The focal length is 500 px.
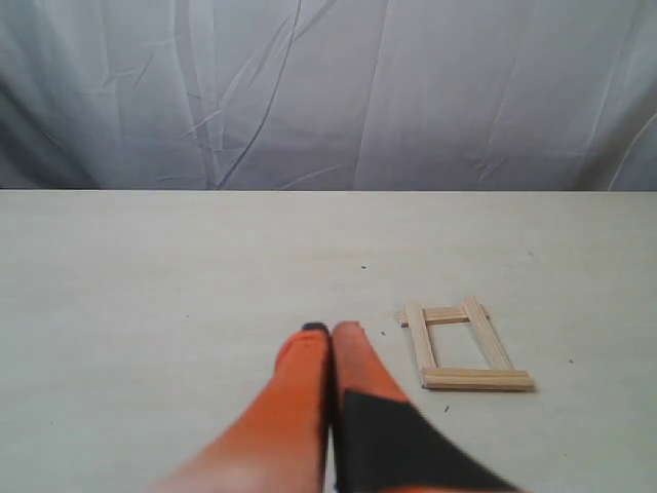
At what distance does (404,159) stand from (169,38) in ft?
1.46

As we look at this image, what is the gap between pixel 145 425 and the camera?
1.341 feet

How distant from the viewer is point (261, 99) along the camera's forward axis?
825 mm

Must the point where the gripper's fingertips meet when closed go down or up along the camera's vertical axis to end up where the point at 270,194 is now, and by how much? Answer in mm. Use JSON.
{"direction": "up", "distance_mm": 75}

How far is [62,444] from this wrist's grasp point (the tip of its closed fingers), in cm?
36.1

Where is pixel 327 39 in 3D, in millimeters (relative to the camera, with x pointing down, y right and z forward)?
(-282, 2, 779)

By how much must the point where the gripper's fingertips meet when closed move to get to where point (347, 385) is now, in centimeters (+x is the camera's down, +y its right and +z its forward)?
(-0.4, 0.2, -3.2)

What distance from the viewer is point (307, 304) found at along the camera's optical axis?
1.827 feet

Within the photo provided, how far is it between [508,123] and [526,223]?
0.703ft

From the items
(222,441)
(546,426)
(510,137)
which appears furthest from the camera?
(510,137)

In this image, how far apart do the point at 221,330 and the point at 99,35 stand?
0.50 metres

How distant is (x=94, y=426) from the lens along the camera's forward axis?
402 mm

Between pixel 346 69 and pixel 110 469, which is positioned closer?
pixel 110 469

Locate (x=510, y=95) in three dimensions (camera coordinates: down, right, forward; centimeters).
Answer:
(-22.1, 31.7, 87.5)

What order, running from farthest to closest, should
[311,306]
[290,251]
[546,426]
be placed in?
[290,251] → [311,306] → [546,426]

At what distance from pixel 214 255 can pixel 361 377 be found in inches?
21.19

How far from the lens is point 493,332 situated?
0.56 meters

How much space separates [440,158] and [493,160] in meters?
0.10

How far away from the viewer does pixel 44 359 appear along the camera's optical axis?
0.45 metres

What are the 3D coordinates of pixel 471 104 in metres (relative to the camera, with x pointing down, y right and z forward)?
(-0.206, 0.251, 0.878)

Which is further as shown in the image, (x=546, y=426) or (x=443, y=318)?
(x=443, y=318)

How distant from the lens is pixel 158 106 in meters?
0.81

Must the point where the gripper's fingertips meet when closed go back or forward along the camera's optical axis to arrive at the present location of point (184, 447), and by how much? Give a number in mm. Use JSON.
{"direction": "forward", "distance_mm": 278}

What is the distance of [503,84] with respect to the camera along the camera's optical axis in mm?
861

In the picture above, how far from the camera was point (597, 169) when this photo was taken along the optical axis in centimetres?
99.7

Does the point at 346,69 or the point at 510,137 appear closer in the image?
the point at 346,69

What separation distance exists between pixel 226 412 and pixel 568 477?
28.9cm
